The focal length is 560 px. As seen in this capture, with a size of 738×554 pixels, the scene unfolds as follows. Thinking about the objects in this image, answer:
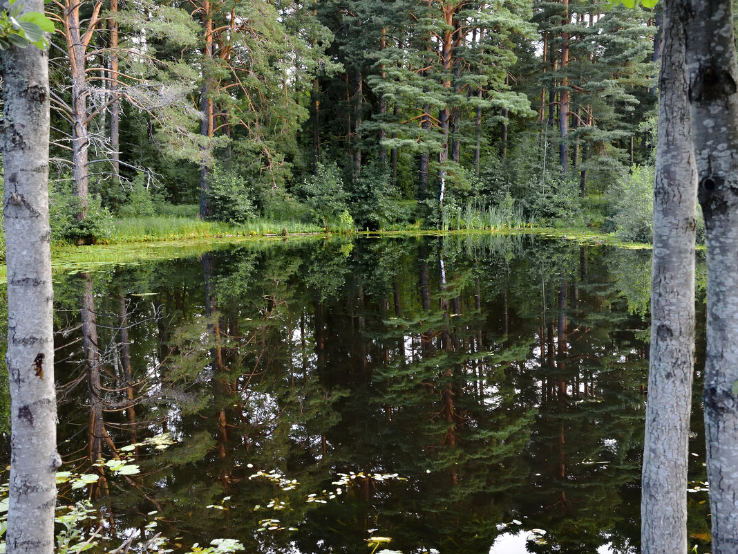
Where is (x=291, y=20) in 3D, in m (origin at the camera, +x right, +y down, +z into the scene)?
(-3.48, -11.47, 24.87)

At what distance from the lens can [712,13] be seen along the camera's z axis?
135 centimetres

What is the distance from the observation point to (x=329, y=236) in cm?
2400

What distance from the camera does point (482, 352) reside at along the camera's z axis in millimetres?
6623

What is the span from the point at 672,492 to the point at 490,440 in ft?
7.61

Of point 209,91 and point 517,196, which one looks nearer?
point 209,91

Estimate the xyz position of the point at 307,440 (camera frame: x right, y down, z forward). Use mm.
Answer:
(-484, 1290, 4398)

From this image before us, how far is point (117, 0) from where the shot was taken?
18.8m

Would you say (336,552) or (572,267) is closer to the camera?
(336,552)

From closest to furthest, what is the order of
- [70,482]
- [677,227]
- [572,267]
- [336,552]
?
[677,227], [336,552], [70,482], [572,267]

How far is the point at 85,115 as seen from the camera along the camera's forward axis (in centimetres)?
1823

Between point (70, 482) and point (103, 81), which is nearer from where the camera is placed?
point (70, 482)

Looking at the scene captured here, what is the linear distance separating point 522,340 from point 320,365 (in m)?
2.60

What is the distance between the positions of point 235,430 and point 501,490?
217cm

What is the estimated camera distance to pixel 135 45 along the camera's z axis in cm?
2020

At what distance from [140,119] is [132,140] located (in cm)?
242

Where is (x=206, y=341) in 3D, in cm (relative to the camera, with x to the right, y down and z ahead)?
(-211, 83, 718)

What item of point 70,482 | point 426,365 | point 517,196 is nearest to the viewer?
point 70,482

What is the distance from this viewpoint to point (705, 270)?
38.7 ft

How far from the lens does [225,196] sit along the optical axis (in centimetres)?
2330

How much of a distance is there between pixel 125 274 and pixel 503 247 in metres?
11.3

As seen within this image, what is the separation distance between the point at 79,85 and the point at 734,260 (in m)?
19.0

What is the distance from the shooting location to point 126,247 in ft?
58.8
